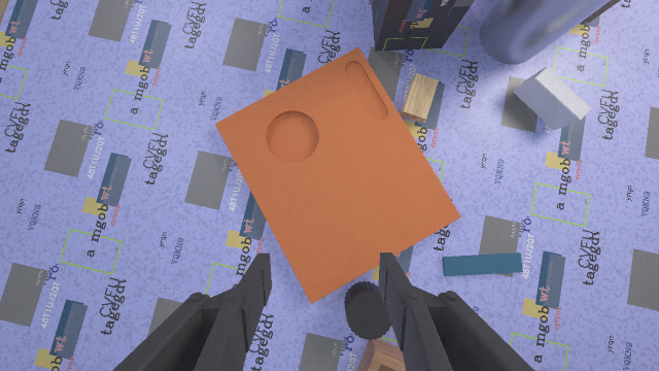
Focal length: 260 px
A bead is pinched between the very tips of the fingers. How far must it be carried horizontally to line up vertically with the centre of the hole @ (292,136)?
4.4 inches.
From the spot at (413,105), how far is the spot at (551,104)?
5.2 inches.
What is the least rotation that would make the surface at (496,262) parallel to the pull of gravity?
90 deg.
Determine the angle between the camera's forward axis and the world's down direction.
5 deg.
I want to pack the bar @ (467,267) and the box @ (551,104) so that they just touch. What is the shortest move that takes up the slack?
5.2 inches.
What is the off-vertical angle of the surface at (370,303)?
90 deg.
